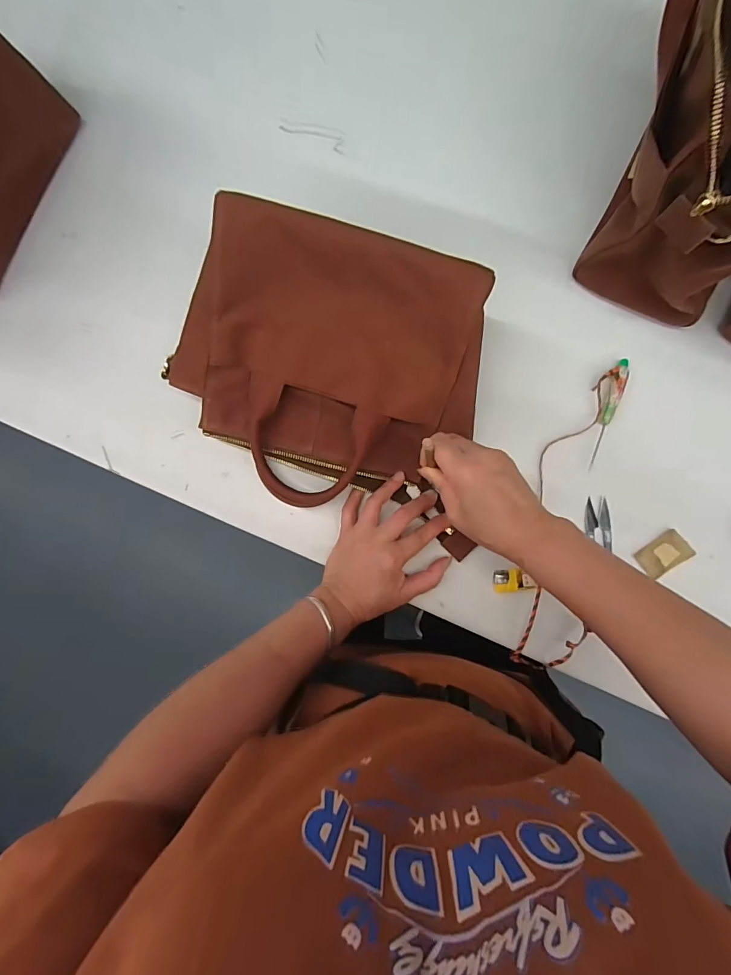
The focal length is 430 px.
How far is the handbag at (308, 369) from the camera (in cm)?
38.8
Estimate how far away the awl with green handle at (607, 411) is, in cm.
42.6
